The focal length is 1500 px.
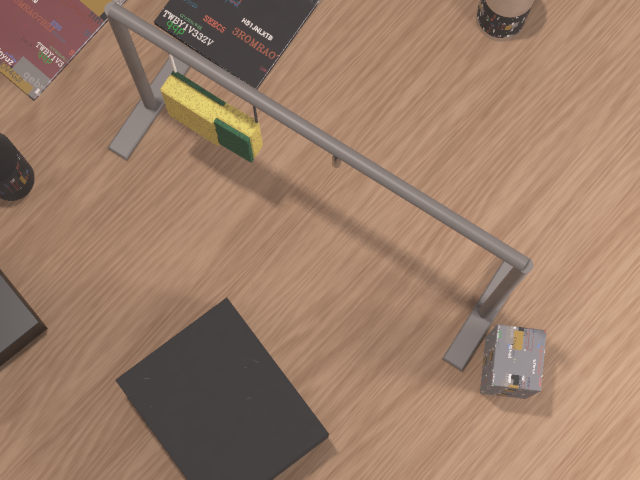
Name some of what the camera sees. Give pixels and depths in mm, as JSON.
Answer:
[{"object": "sponge", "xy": [192, 105], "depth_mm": 1706}]

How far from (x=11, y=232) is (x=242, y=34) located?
1.319ft

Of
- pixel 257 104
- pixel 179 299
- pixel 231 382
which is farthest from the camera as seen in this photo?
pixel 179 299

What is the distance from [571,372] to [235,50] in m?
0.612

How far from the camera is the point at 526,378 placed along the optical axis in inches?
71.16

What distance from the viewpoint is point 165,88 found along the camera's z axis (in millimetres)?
1709

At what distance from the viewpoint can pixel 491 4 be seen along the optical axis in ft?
6.256

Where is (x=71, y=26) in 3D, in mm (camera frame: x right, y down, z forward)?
(-332, -285, 2008)

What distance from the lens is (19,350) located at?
1.938m

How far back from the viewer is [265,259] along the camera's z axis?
1.965 m

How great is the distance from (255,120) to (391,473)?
1.686 feet

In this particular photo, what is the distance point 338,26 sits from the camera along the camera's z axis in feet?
6.632

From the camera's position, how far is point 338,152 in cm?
158.1

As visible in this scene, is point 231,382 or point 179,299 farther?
point 179,299

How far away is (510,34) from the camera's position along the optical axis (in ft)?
6.538

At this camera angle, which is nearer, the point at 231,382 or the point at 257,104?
the point at 257,104

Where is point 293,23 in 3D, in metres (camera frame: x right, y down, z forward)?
(-0.035, -0.289, 2.009)

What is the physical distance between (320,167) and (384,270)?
0.161m
